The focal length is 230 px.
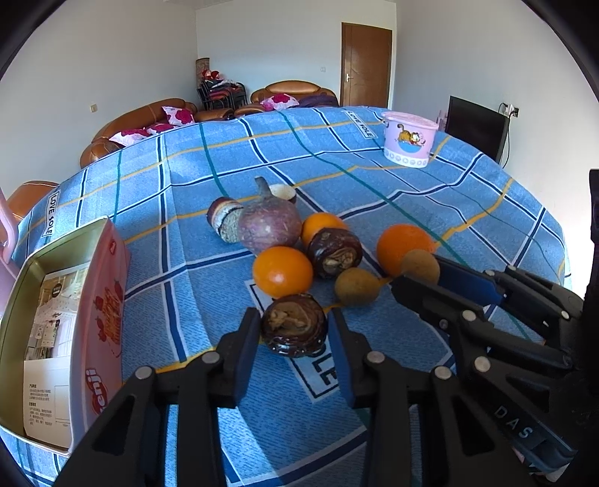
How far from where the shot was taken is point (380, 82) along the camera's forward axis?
9.785ft

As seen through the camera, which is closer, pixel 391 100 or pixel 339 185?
pixel 339 185

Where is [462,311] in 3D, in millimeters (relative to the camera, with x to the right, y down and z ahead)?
(74, 24, 78)

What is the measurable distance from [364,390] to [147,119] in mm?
3045

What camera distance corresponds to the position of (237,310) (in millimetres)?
144

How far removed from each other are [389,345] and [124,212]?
1.069 feet

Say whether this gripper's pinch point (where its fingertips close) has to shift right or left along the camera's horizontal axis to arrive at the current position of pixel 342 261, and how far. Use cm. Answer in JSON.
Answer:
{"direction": "right", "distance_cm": 3.2}

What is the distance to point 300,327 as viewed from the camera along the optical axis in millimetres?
111

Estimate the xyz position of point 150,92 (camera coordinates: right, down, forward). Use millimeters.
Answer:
(-1924, -2212, 2043)

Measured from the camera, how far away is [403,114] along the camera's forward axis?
32.7 cm

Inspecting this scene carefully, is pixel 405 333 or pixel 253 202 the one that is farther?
pixel 253 202

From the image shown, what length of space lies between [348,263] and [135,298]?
0.166 meters

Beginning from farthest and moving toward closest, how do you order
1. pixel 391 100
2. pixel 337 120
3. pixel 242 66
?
pixel 391 100, pixel 242 66, pixel 337 120

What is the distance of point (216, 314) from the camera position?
139 mm

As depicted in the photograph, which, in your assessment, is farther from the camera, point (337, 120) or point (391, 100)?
point (391, 100)

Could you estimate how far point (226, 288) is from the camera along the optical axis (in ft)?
0.514

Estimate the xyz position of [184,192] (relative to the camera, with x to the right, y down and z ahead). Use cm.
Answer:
(-13.3, -7.8, 25.2)

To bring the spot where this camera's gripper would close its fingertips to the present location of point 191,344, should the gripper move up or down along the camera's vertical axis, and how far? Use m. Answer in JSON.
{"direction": "down", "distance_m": 0.018}

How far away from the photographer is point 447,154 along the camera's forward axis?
1.080ft

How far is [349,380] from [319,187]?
0.738 feet

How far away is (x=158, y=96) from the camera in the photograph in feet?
7.240

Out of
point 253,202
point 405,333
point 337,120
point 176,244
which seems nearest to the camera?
point 405,333

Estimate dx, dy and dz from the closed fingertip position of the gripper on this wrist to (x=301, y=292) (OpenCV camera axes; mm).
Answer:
(6, -12, 12)

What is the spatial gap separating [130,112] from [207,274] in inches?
115.49

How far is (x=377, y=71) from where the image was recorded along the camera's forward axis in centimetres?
283.4

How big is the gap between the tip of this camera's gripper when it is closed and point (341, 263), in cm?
4.7

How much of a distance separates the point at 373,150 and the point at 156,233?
1.255ft
